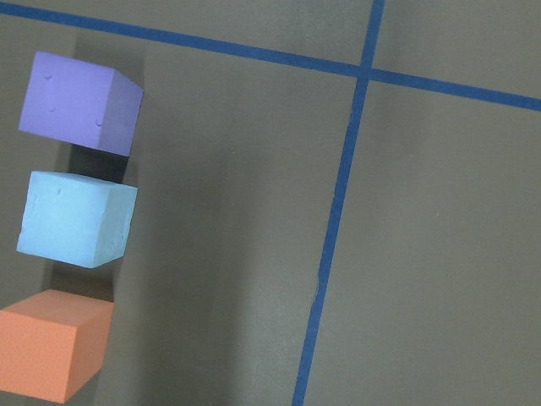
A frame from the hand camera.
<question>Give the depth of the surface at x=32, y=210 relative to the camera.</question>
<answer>11.0 in</answer>
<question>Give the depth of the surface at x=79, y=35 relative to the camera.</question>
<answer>13.5 in</answer>
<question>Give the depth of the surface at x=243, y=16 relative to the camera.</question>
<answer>13.3 in</answer>
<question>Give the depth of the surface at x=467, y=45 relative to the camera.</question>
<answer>13.1 in</answer>
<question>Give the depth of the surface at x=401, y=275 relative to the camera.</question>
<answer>13.4 in</answer>
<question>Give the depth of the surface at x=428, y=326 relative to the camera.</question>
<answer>13.4 in</answer>
